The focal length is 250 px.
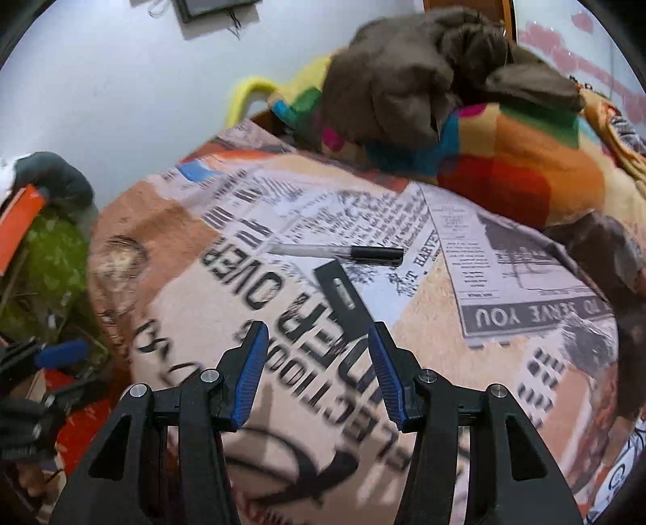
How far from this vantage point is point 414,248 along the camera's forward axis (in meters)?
0.216

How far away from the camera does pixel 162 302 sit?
0.246 m

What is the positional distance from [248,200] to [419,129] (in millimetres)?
239

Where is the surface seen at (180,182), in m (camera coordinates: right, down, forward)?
(-0.249, -0.157, 0.394)

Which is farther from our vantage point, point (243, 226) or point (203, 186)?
point (203, 186)

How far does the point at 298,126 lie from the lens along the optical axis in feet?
1.808

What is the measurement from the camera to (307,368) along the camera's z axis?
173mm

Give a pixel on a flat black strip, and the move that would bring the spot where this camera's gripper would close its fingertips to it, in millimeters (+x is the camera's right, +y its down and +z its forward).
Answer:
(343, 301), offset (22, -9, 70)

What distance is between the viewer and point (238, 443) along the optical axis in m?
0.145

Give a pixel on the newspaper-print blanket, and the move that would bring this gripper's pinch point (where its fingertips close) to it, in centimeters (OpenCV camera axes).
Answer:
(464, 364), offset (10.6, 3.3, 1.7)

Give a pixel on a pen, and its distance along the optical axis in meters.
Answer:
(335, 253), 0.232 meters

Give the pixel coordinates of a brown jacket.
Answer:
(416, 68)

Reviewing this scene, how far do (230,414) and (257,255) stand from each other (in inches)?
8.08

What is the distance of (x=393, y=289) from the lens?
0.196 m

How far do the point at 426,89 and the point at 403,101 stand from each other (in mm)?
39

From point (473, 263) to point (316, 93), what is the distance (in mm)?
552

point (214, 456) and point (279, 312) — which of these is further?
point (279, 312)

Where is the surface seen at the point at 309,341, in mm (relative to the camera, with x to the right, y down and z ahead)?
(-4, 57, 186)

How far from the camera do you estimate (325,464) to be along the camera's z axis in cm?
12.7

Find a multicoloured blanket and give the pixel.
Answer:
(525, 162)

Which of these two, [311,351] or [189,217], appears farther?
[189,217]

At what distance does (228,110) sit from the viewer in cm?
100.8
